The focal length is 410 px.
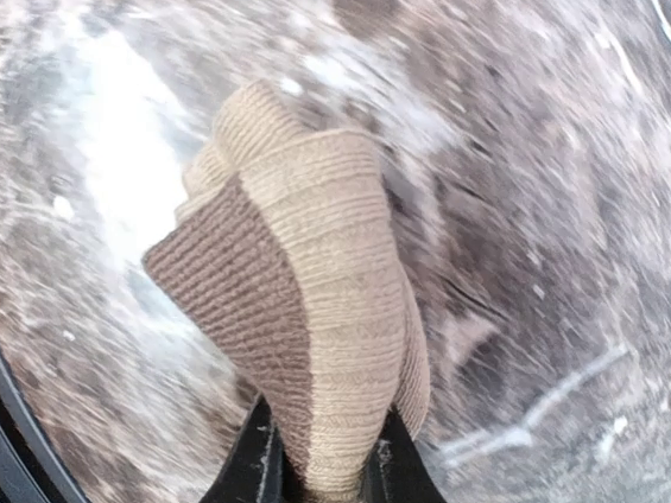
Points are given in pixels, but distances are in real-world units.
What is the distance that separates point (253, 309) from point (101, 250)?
51 millimetres

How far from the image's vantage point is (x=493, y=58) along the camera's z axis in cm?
9.0

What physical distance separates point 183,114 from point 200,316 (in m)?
0.048

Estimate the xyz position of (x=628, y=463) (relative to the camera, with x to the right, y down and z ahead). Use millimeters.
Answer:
(115, 81, 116)

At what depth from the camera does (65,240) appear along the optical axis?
0.087 metres

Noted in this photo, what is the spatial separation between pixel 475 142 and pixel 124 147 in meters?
0.084

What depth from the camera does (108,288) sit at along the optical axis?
0.089 metres

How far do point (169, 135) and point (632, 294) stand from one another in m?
0.138

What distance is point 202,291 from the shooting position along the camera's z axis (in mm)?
67

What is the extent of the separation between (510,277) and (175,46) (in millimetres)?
101

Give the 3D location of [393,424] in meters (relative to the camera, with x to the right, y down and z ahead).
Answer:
(0.011, 0.031, 0.068)

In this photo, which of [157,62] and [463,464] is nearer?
[157,62]

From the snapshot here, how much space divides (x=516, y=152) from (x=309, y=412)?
0.078m

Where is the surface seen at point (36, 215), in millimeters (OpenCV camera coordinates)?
(-77, -10, 85)

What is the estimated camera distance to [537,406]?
105mm

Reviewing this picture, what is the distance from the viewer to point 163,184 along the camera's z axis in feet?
0.287

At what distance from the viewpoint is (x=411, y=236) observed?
0.310 ft

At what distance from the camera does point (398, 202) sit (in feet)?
0.306

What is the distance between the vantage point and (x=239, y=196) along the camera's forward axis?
0.059 metres
